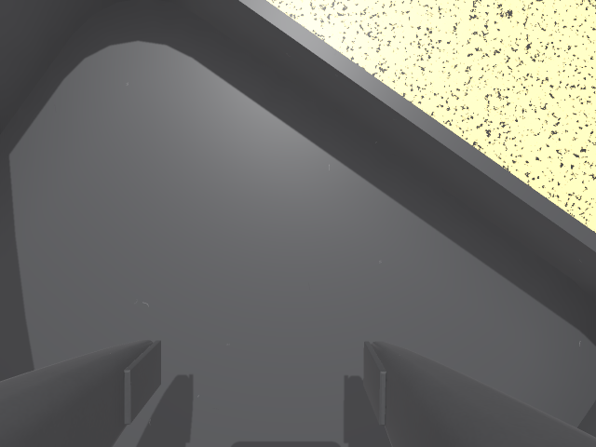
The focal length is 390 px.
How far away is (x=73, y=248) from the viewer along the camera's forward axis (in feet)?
0.591

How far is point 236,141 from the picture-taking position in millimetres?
182

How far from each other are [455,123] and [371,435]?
15.3 centimetres

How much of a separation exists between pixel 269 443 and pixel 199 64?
180mm

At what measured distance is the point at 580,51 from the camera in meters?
0.188

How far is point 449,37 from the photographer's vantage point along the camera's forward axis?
0.187 metres

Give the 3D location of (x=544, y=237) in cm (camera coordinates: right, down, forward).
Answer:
(10.1, 0.6, 15.9)

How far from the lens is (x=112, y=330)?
0.180 m

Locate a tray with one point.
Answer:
(264, 227)

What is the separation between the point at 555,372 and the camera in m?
0.183

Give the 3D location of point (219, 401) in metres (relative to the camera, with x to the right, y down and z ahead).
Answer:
(-0.037, 0.083, 0.180)

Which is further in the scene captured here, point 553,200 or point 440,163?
point 553,200

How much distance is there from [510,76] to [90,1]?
0.199 meters

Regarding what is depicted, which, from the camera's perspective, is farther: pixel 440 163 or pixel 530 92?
pixel 530 92

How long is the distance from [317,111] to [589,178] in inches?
5.33

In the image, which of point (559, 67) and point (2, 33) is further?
point (559, 67)

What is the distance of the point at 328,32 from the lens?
0.611 ft

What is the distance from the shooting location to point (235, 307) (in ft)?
0.594
